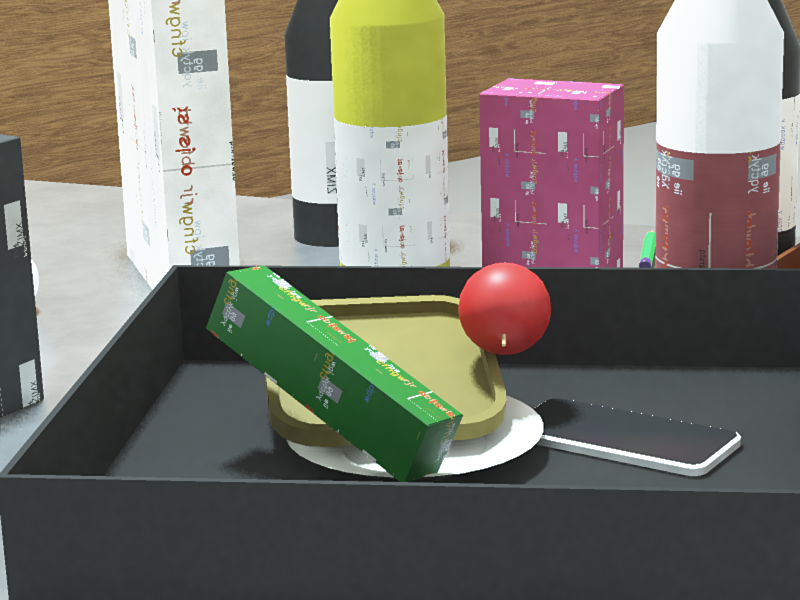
Tell me which of the spot at (x=471, y=539) and the box at pixel (x=552, y=173) sits nearer to the lens.
Answer: the spot at (x=471, y=539)
Assess if the pencil at pixel (x=647, y=250) is at a larger distance from the camera than the phone at pixel (x=633, y=437).
Answer: yes
Which one is farther, camera-wise: the spot at (x=335, y=567) or the spot at (x=393, y=312)?
Answer: the spot at (x=393, y=312)
please estimate depth for the spot at (x=793, y=314)
No need to be exact. Write numbers in words.
Answer: four feet
How far does the camera sit from the spot at (x=29, y=262)? No need to be exact. Write numbers in words.
Answer: four feet
whats closer to the camera the spot at (x=118, y=469) or the spot at (x=281, y=185)
Answer: the spot at (x=118, y=469)
